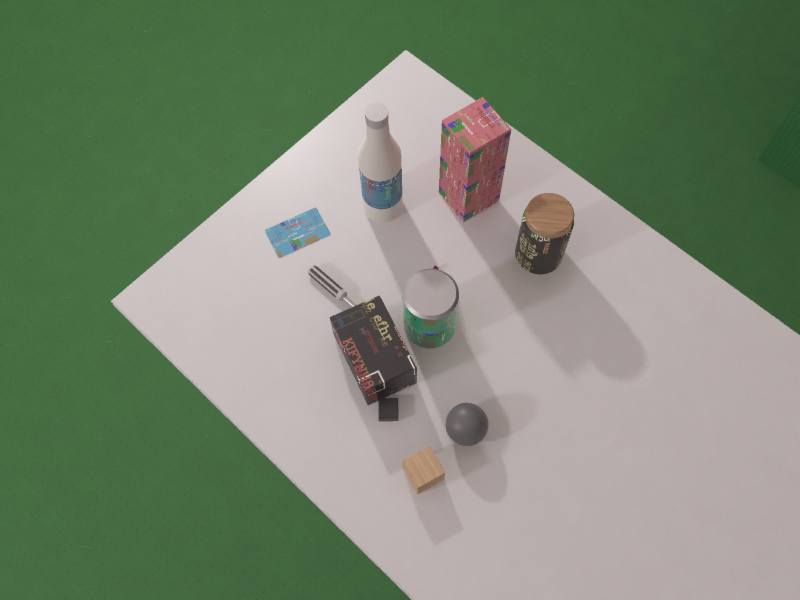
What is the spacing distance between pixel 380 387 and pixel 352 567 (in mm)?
771

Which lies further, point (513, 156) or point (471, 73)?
point (471, 73)

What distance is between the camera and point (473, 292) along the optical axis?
1219mm

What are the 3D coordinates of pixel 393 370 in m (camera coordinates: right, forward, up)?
(-0.009, 1.104, -0.092)

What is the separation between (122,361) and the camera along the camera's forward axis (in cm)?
193.8

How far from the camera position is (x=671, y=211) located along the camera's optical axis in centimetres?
207.6

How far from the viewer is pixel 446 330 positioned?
1.137 metres

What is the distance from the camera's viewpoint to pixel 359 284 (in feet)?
4.027

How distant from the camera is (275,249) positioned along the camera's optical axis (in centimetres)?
125.3

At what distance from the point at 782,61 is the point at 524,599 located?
1.808 m

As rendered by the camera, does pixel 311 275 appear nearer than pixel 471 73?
Yes

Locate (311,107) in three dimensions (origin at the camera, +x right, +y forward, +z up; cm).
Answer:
(-23.4, 222.7, 50.9)

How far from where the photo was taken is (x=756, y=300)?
197.3cm

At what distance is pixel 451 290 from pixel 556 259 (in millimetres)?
184

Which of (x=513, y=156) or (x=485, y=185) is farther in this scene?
(x=513, y=156)

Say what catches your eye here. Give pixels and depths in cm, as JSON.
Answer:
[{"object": "card", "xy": [297, 232], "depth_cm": 126.4}, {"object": "screwdriver", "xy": [329, 284], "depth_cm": 120.9}]

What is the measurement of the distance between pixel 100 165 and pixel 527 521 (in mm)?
1560

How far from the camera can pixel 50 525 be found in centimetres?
178.6
